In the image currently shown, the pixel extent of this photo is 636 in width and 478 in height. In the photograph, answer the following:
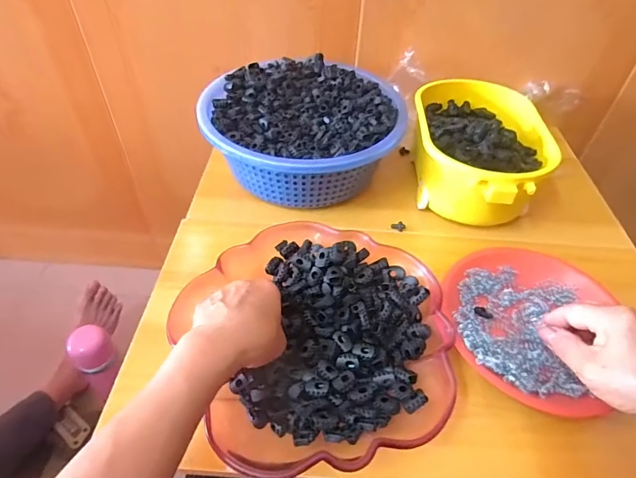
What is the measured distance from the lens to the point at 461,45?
2.242 ft

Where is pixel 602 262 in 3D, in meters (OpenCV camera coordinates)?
(0.355, 0.030, 0.515)

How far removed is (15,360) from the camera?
1233 millimetres

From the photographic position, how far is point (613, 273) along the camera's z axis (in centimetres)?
50.7

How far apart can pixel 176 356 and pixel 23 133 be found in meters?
0.793

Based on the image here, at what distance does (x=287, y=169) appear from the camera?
48.8cm

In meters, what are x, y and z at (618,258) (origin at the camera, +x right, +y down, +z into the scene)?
(0.372, 0.024, 0.512)

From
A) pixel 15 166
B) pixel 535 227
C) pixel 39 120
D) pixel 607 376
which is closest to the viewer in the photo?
pixel 607 376

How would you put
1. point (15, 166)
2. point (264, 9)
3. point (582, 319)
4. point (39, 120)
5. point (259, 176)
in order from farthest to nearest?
1. point (15, 166)
2. point (39, 120)
3. point (264, 9)
4. point (259, 176)
5. point (582, 319)

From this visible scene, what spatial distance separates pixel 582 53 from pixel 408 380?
0.630 meters

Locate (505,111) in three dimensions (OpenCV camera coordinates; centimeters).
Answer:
(28.3, -19.3, 62.4)

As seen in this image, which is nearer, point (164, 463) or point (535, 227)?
point (164, 463)

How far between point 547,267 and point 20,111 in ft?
3.105

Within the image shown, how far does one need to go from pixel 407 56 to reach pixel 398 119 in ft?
0.599

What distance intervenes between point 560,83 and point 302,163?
51.3 cm

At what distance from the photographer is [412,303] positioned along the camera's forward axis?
41.1 centimetres

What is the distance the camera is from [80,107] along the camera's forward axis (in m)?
0.774

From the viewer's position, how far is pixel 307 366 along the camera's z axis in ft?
1.286

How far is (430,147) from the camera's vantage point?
50.4 centimetres

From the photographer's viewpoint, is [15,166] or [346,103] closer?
[346,103]

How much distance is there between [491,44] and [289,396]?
64.2 centimetres

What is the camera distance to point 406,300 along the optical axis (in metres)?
0.417

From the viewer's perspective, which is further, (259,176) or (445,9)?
(445,9)
